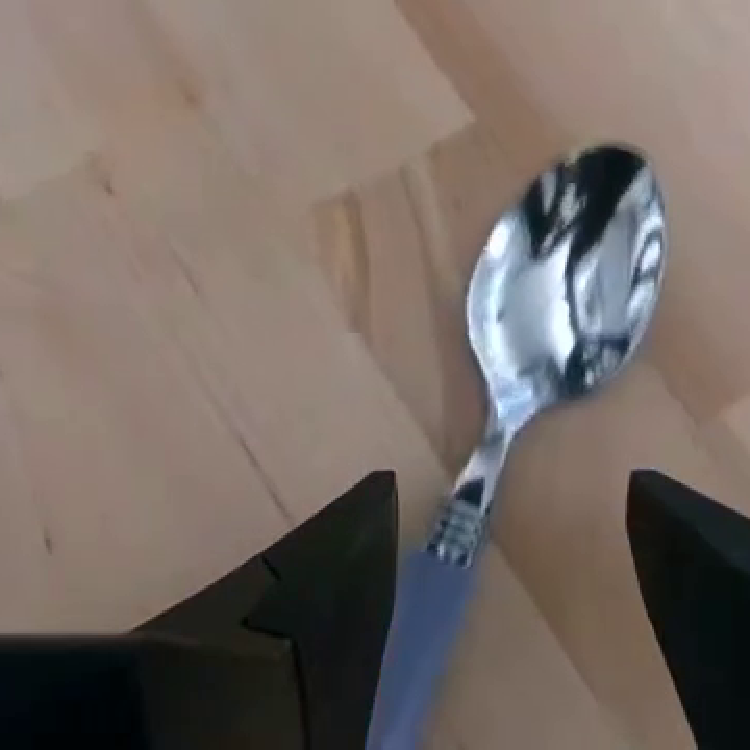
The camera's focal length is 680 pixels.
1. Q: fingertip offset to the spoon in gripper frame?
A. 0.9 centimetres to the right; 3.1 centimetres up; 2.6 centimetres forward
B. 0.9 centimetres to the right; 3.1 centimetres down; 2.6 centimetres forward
A. 0.9 centimetres to the right; 3.1 centimetres up; 2.6 centimetres forward
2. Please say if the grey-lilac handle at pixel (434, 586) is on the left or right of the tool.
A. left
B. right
A. left
